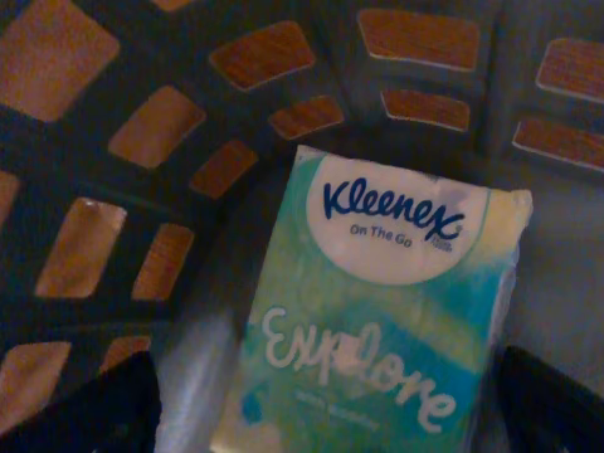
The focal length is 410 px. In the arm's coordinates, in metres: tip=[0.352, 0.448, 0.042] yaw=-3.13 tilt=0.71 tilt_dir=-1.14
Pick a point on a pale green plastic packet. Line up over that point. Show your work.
Pale green plastic packet: pixel (386, 278)
Going straight down, the gripper lands at: (327, 372)
Offset right in the picture: about 0.015 m
Offset up in the picture: about 0.021 m
Picture right, in the arm's axes = (cos(yaw), sin(yaw)) = (cos(-3.13), sin(-3.13)) = (-1.000, -0.012)
Picture up, in the arm's axes = (-sin(yaw), cos(yaw)) = (0.012, -1.000)
Move = offset right * picture right + offset up * picture up = 0.015 * (-1.000, -0.012) + 0.021 * (0.012, -1.000) = (-0.015, -0.021) m
Goal = tip + move = (0.352, 0.448) + (-0.015, -0.021) = (0.337, 0.427) m
Length of the move = sqrt((-0.015)^2 + (-0.021)^2) = 0.026 m
Lined up before moving (within 0.02 m)? 0.026 >= 0.02, so no
